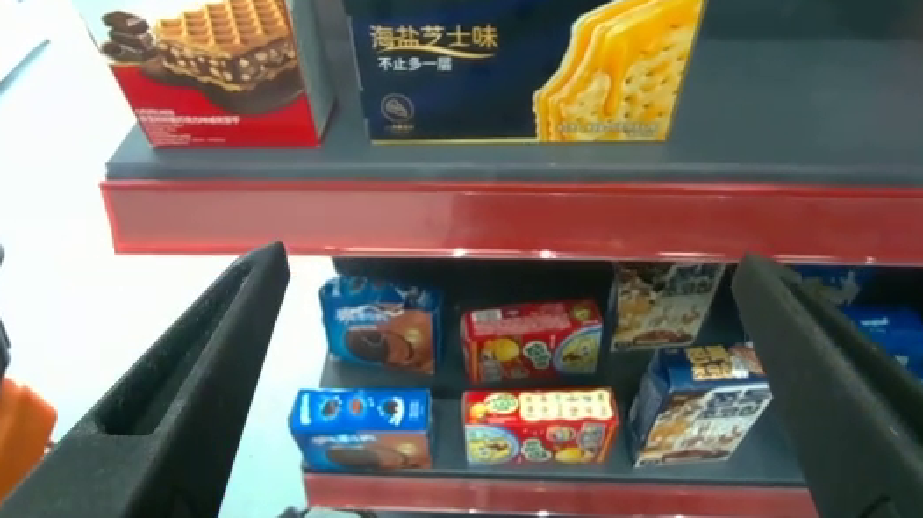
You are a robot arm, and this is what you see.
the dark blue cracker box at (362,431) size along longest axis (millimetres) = 127
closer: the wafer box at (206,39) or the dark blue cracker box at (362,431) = wafer box
